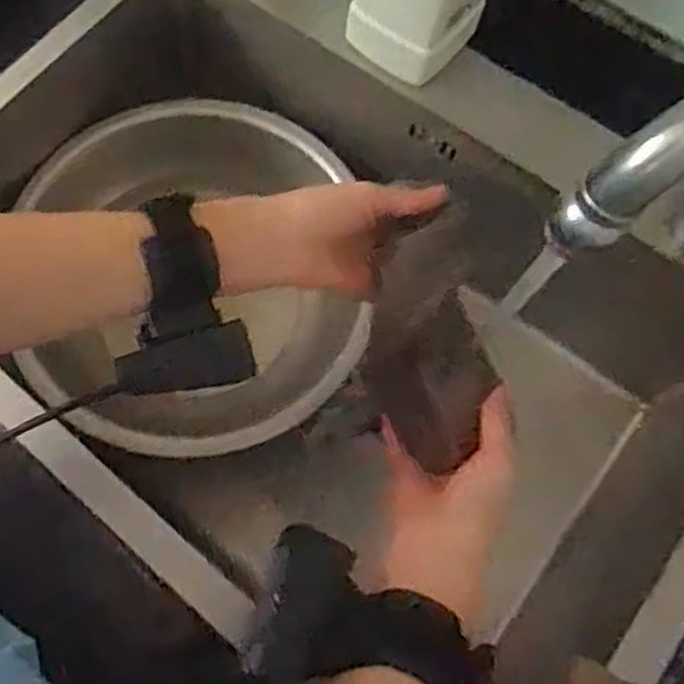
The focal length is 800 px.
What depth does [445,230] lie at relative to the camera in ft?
1.455

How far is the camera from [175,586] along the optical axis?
1.614 ft

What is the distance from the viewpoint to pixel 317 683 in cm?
37.9

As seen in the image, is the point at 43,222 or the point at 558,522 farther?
the point at 558,522

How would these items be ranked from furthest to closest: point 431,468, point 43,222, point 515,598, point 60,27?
point 515,598 > point 60,27 > point 431,468 > point 43,222

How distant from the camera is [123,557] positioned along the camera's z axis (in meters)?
0.493

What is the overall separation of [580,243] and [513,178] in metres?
0.309

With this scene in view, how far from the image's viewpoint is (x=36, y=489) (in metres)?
0.492

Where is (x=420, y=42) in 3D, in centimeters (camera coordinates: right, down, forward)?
(5.6, -21.5, 56.4)

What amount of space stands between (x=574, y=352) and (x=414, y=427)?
31.0cm

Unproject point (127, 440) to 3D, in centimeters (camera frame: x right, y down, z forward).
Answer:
(-16.5, 7.4, 60.8)

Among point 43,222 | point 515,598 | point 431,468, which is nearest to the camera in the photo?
point 43,222

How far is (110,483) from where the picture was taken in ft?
1.660

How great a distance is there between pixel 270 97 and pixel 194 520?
1.216ft

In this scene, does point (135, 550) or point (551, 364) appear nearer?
point (135, 550)

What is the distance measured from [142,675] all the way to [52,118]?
18.31 inches

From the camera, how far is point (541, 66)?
2.061 ft

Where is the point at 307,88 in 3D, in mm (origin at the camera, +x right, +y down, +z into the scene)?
(-30, -224, 683)

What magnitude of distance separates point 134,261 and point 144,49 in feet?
1.253

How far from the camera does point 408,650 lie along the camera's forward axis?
0.378 m

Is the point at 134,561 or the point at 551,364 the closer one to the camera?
the point at 134,561

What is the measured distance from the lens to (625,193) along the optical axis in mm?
325

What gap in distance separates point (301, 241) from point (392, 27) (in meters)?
0.237
